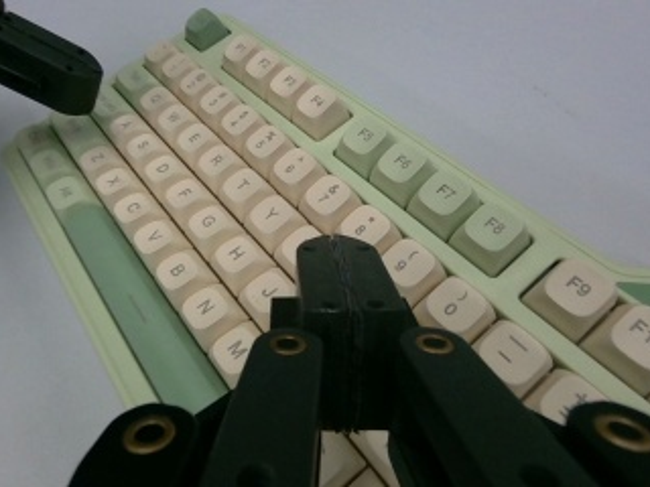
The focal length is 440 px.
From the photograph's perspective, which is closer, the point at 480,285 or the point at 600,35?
the point at 480,285

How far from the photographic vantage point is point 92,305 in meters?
0.153

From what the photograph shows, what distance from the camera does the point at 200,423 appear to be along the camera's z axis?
0.060 m

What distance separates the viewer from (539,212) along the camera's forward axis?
7.32 inches

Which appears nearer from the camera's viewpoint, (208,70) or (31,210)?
(31,210)

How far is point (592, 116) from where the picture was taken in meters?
0.212

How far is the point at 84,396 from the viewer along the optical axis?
0.519 feet

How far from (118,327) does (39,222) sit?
0.071 meters

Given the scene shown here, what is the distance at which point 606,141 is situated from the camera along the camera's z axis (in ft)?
0.667

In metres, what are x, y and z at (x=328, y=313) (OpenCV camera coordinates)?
(0.000, 0.012, 0.077)

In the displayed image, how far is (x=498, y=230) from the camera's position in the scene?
0.138 metres

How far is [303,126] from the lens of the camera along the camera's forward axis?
7.19 inches

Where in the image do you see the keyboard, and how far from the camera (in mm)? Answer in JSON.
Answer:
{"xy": [200, 193], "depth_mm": 169}

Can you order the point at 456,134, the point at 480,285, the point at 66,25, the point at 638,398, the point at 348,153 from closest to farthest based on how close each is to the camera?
the point at 638,398 < the point at 480,285 < the point at 348,153 < the point at 456,134 < the point at 66,25

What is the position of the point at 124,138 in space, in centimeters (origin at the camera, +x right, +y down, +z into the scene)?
(-9.0, -4.7, 19.3)

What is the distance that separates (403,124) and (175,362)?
155 mm

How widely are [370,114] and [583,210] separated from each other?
0.094m

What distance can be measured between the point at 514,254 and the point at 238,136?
0.113m
